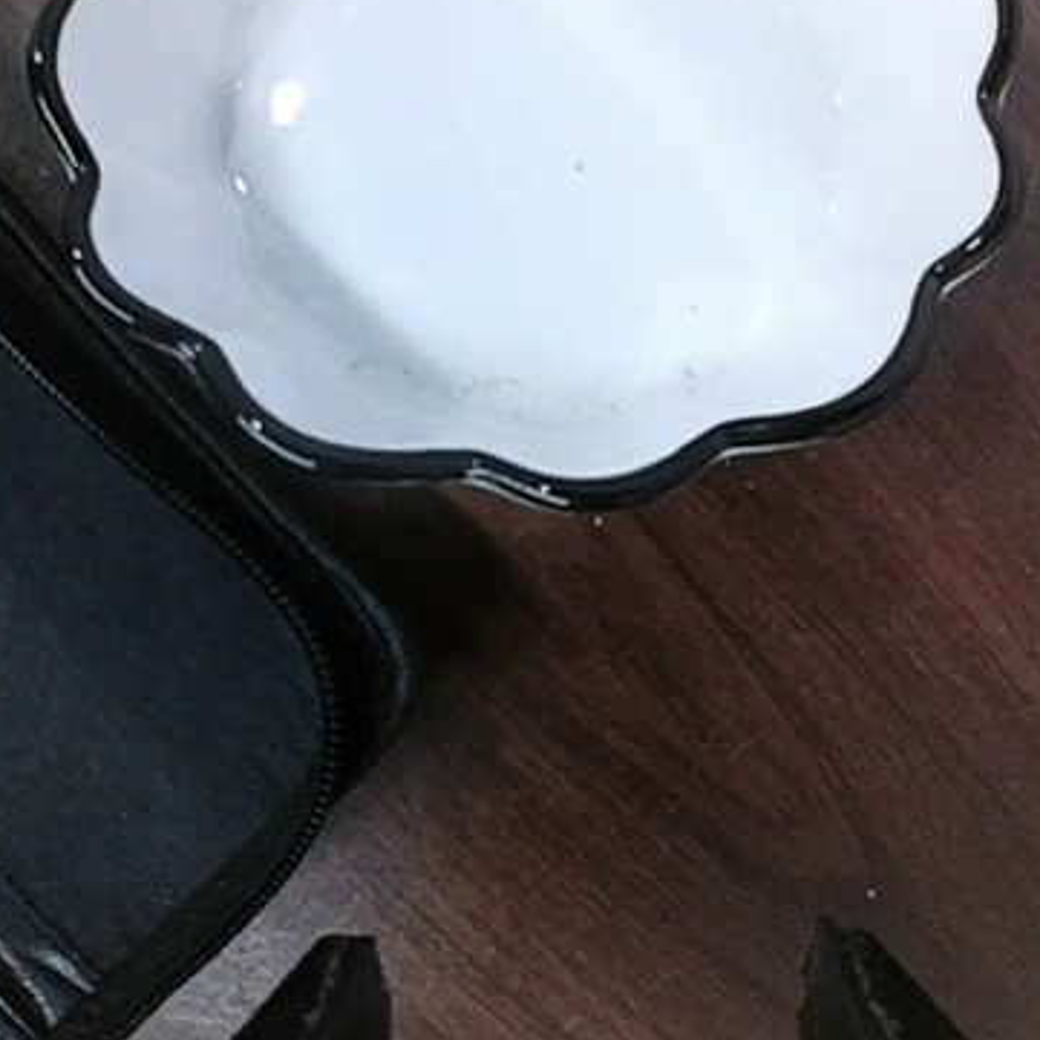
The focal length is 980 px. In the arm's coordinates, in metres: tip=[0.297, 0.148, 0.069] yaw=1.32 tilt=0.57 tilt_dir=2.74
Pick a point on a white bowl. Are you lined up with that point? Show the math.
White bowl: pixel (522, 122)
Spot straight below the gripper: (559, 851)
Gap right in the picture: about -0.005 m
Gap up in the picture: about 0.119 m
Picture right, in the arm's axes = (cos(yaw), sin(yaw)) = (cos(1.32), sin(1.32)) = (0.248, 0.969)
Picture up, in the arm's axes = (-sin(yaw), cos(yaw)) = (-0.969, 0.248)
Move = gap right * picture right + gap up * picture up = -0.005 * (0.248, 0.969) + 0.119 * (-0.969, 0.248) = (-0.117, 0.025) m
Target = tip + move = (0.297, 0.148) + (-0.117, 0.025) = (0.180, 0.173) m
Length of the move = sqrt((-0.117)^2 + 0.025^2) = 0.120 m
Lined up (within 0.02 m)? 0.120 >= 0.02, so no
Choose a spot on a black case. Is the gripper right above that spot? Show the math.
Black case: pixel (18, 695)
Spot straight below the gripper: (559, 851)
Gap right in the picture: about -0.089 m
Gap up in the picture: about 0.025 m
Picture right, in the arm's axes = (cos(yaw), sin(yaw)) = (cos(1.32), sin(1.32)) = (0.248, 0.969)
Picture up, in the arm's axes = (-sin(yaw), cos(yaw)) = (-0.969, 0.248)
Move = gap right * picture right + gap up * picture up = -0.089 * (0.248, 0.969) + 0.025 * (-0.969, 0.248) = (-0.046, -0.080) m
Target = tip + move = (0.297, 0.148) + (-0.046, -0.080) = (0.251, 0.068) m
Length of the move = sqrt((-0.046)^2 + (-0.080)^2) = 0.092 m
Lined up (within 0.02 m)? 0.092 >= 0.02, so no
